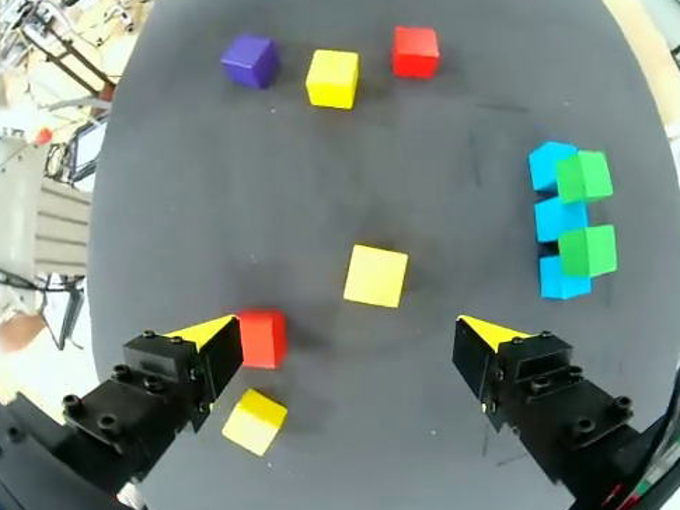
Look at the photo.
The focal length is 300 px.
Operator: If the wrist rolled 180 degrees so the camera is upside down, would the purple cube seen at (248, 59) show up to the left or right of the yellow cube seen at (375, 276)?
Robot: Right
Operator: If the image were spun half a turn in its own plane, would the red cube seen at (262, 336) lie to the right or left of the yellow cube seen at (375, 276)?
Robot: Right
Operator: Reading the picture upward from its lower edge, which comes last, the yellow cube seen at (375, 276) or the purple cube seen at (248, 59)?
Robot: The purple cube
